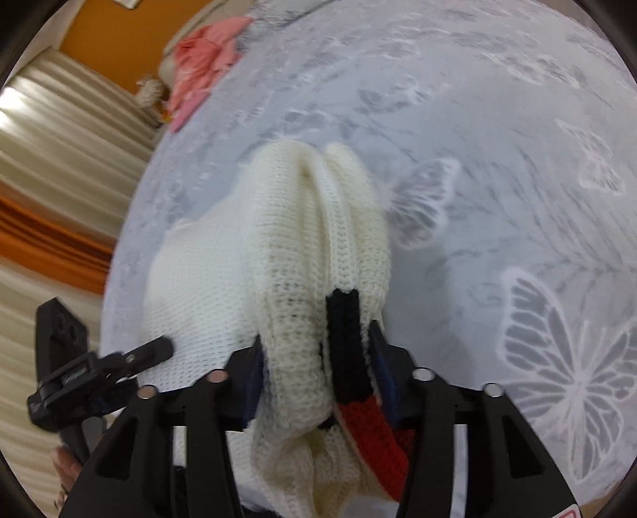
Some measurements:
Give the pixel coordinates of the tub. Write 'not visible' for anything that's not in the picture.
not visible
Locate the sweater and estimate the distance from the camera (centimetres). Write 'not visible' for anything that's not in the picture.
(303,255), 11.5 cm
